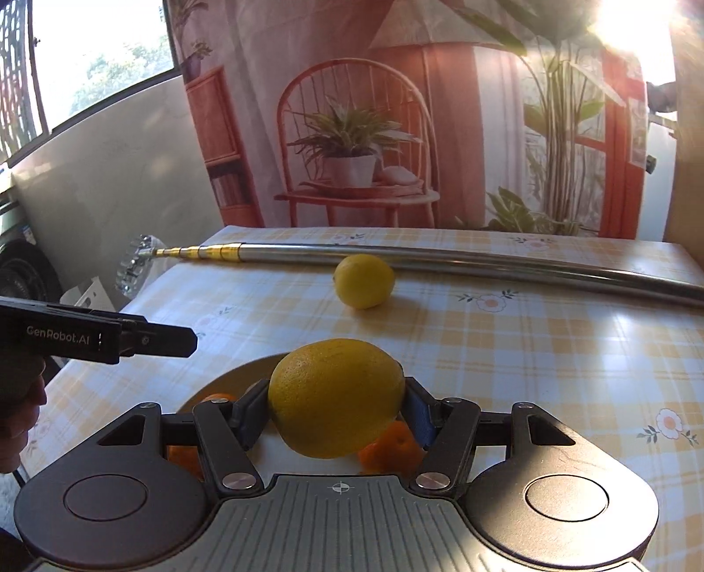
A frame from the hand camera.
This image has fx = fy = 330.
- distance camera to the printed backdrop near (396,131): 66.6 centimetres
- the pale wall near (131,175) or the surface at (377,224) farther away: the pale wall near (131,175)
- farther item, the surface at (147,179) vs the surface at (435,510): the surface at (147,179)
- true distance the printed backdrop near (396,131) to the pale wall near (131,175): 103.7 centimetres
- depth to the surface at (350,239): 49.6 centimetres
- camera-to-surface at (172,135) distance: 102.6 centimetres
